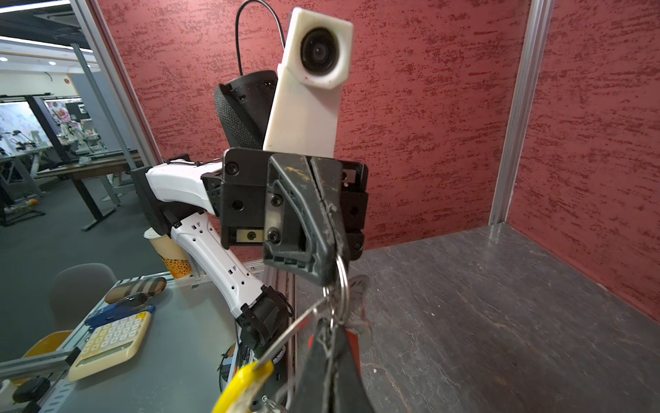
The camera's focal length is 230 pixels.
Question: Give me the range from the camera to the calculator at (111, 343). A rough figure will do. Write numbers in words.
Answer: Five hundred thirty-one millimetres

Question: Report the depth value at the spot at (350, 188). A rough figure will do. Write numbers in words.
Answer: One hundred seventy-six millimetres

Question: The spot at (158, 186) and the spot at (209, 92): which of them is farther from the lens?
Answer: The spot at (209, 92)

